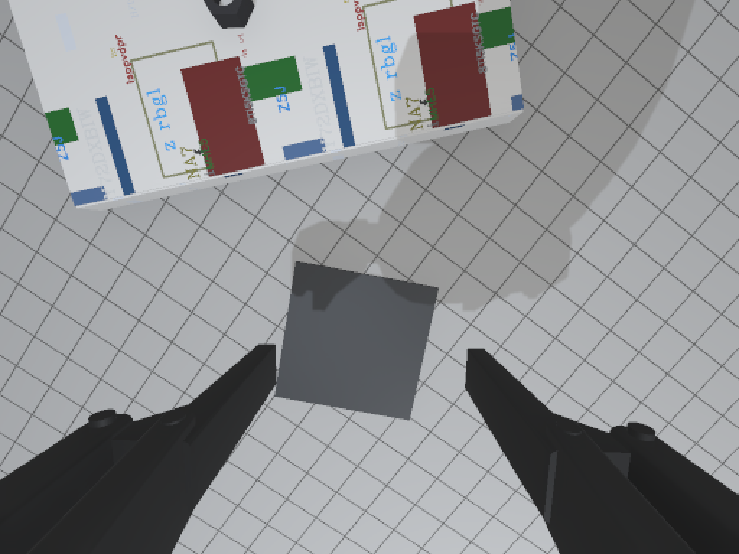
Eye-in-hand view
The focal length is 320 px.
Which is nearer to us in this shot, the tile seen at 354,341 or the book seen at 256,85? It looks like the book is nearer.
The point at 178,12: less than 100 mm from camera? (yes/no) No
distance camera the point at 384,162 Looks like 178 mm.
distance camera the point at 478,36 Somewhere near 154 mm.
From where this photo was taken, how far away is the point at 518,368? Roughly 194 mm.
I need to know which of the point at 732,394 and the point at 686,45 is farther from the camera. The point at 732,394 is further away.
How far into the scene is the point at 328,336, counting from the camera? Roughly 189 mm from the viewpoint.
